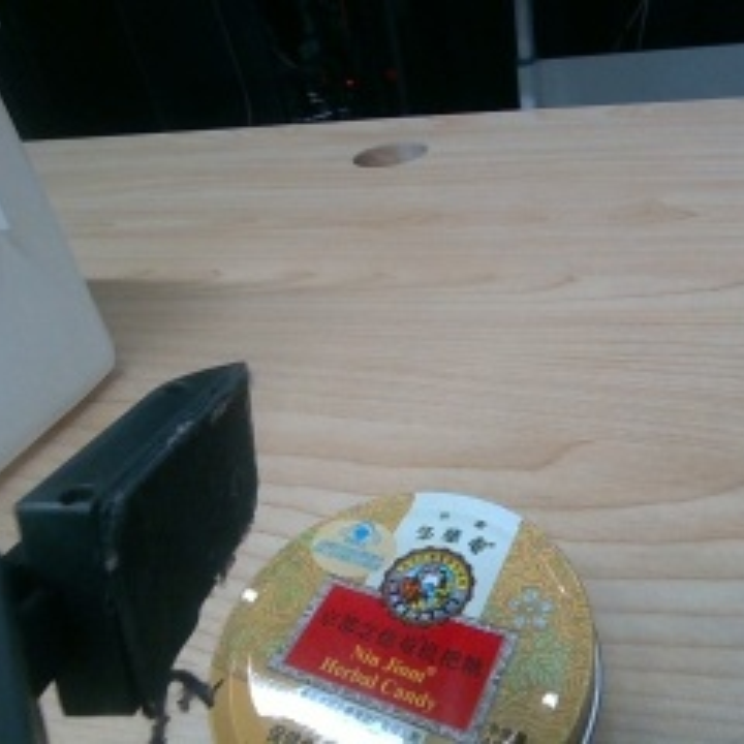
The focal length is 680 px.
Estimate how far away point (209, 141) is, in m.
0.525
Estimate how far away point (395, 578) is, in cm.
13.2
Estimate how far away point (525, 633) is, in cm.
11.8
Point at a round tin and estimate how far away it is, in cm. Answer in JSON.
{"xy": [410, 633], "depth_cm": 12.1}
